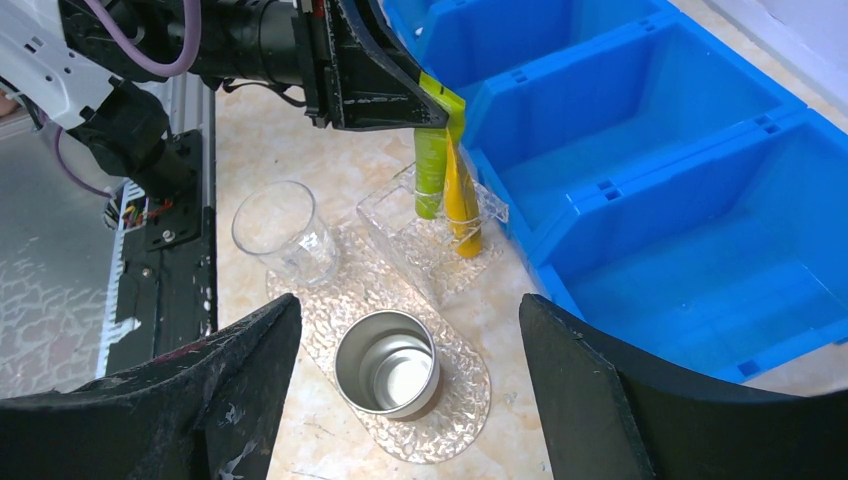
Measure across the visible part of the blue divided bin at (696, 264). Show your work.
Physical span ≈ 15.5 cm
Edge pixels: (672, 164), (760, 372)
Apparent span = √((760 − 672)² + (372 − 164)²) = 226 px
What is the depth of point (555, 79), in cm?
40.9
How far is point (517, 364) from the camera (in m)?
0.383
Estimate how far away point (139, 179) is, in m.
0.518
